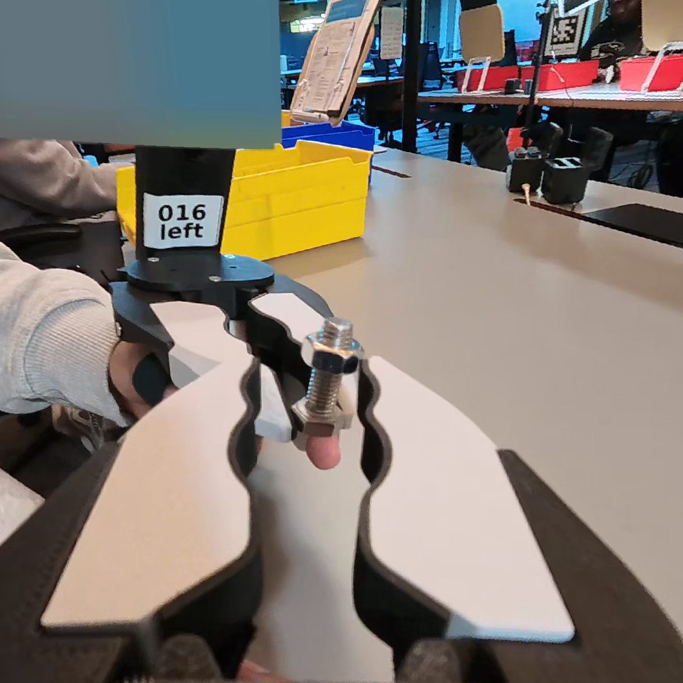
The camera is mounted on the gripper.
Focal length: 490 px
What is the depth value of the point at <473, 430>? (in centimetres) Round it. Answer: 10 cm
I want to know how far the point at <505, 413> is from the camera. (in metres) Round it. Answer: 0.33 m
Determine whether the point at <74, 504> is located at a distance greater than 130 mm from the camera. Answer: nope
